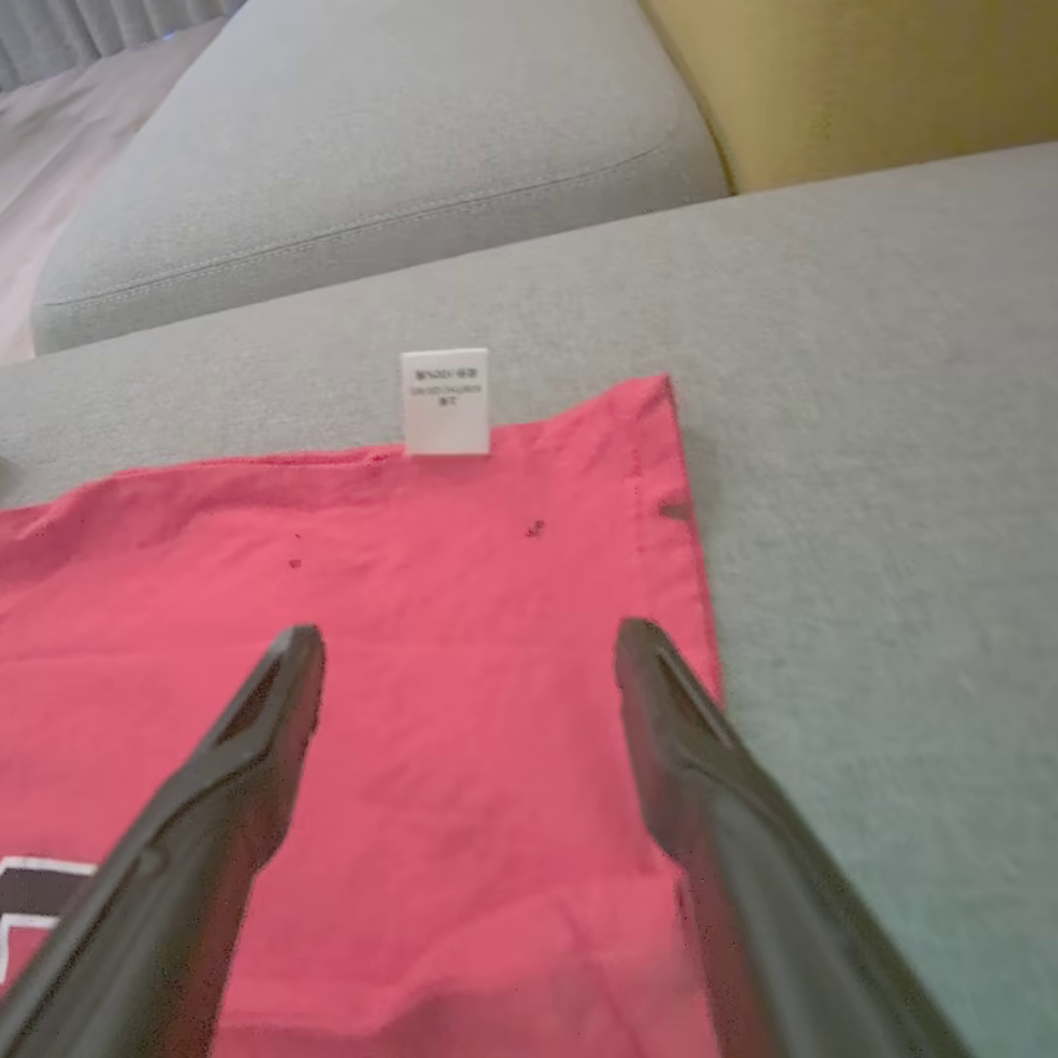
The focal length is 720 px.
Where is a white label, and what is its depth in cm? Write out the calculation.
Position in the image: (447, 401)
Edges: (444, 349), (447, 454)
Size in the image = sqrt((447 - 444)^2 + (454 - 349)^2) = 105 px
True size: about 3.1 cm
Depth = focal length * true size / size in the image = 720 * 3.1 / 105 = 21.3 cm
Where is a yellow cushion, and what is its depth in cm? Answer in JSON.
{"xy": [986, 75], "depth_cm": 36.9}
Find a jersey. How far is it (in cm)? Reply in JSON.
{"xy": [426, 647], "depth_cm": 18.9}
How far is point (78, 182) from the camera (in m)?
1.944
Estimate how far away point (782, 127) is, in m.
0.440
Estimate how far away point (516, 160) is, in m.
0.488
